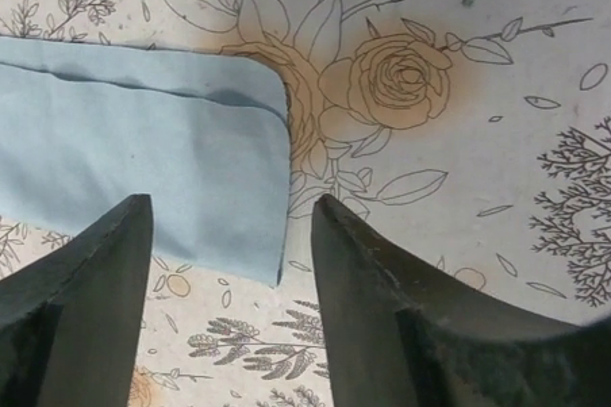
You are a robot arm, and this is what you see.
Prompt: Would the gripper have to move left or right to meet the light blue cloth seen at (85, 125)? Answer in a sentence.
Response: With respect to the fingers, the light blue cloth seen at (85, 125) is located on the left.

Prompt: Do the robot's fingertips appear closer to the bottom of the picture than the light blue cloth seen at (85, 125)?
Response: Yes.

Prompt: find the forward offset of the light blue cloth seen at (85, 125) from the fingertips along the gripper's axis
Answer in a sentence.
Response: For the fingertips to be even with the light blue cloth seen at (85, 125), the arm must advance 4.9 centimetres.

